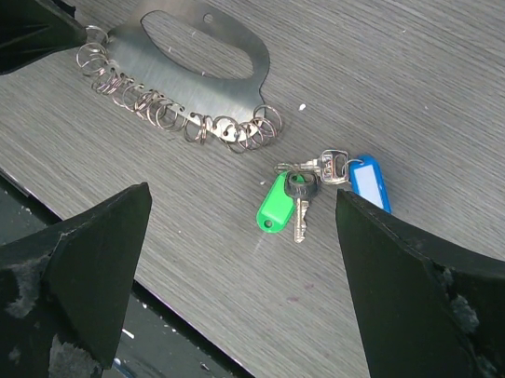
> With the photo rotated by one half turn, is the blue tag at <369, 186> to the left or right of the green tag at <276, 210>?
Left
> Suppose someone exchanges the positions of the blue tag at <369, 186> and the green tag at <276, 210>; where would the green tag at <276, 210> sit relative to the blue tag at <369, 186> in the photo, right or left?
Right
